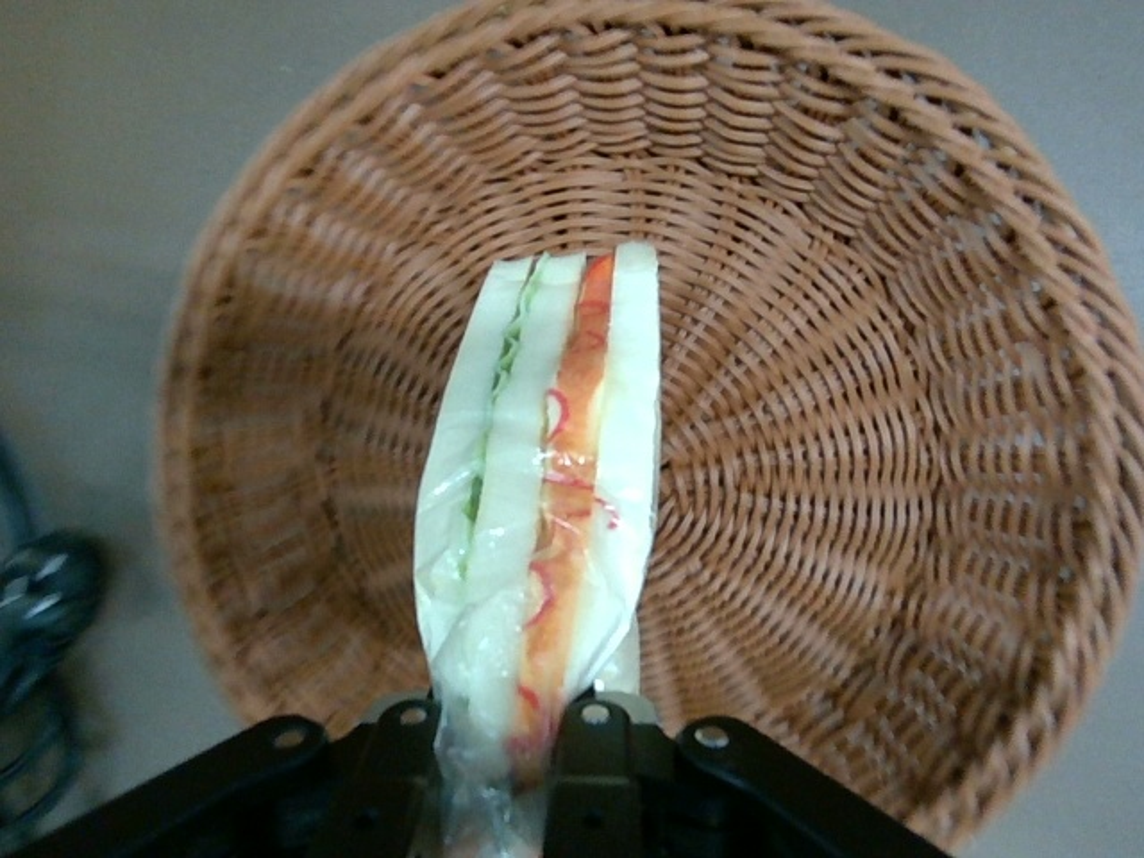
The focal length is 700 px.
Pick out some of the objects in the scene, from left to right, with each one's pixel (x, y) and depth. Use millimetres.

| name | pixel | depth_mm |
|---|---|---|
| black cable | [52, 755] | 307 |
| brown wicker basket | [898, 540] | 234 |

